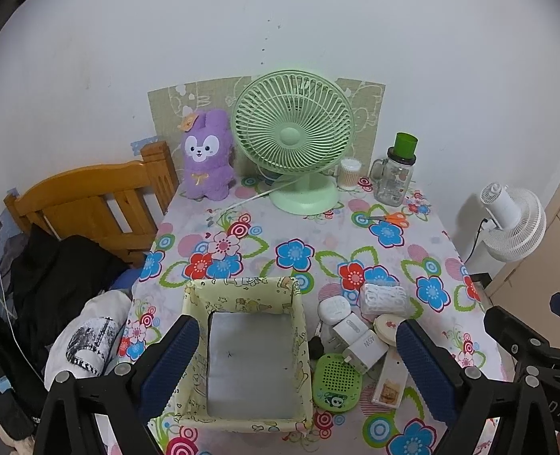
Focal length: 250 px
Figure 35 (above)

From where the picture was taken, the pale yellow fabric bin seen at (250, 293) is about 341 mm away.
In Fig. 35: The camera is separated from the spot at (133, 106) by 519 mm.
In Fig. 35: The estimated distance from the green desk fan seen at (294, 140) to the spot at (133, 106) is 472 mm.
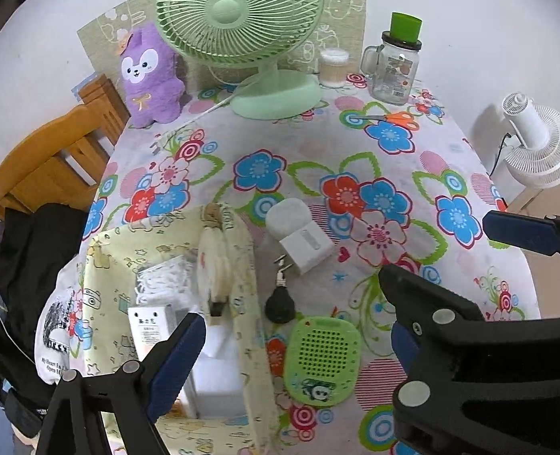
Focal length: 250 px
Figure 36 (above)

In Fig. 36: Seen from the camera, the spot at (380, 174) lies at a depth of 319 mm.
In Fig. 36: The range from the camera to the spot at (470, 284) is 231 mm.
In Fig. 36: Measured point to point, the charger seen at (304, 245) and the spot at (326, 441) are 211 mm apart.
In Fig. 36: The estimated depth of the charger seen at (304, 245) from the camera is 253 mm.
